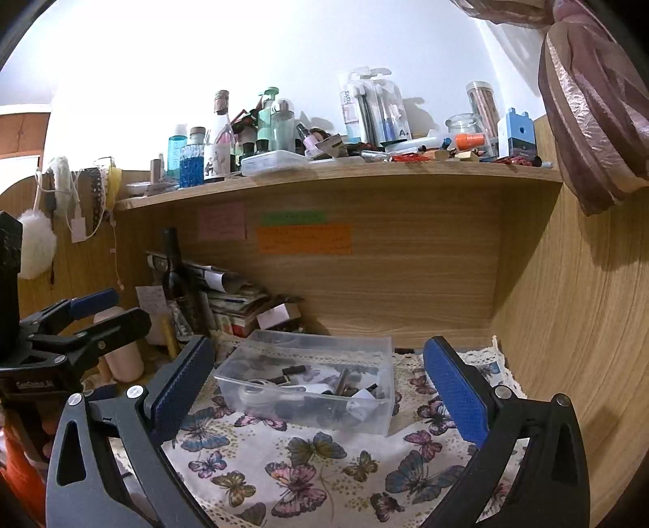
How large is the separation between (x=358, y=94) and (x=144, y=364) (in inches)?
28.45

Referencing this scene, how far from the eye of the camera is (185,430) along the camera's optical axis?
0.283m

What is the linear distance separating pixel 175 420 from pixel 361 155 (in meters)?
0.291

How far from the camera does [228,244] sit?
0.578 metres

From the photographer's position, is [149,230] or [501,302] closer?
[501,302]

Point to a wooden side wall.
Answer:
[568,325]

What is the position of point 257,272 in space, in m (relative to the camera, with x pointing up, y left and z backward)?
(-0.008, 0.143, -0.576)

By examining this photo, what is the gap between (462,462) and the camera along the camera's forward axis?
204mm

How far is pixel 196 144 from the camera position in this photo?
34.8 centimetres

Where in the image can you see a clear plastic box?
(381, 410)

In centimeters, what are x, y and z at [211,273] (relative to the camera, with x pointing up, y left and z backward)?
(-0.7, 21.2, -46.2)

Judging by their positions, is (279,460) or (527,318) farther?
(527,318)

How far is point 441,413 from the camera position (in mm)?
304

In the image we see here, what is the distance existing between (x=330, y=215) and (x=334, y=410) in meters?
0.358

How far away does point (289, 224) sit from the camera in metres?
0.526

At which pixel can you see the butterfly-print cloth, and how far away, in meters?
(308, 471), 0.234 meters

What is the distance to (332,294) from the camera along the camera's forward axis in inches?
21.23

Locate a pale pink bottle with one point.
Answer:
[122,353]

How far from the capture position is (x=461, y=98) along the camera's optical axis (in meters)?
0.371

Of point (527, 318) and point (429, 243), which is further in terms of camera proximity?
point (429, 243)

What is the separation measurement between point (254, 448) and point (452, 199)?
535 mm
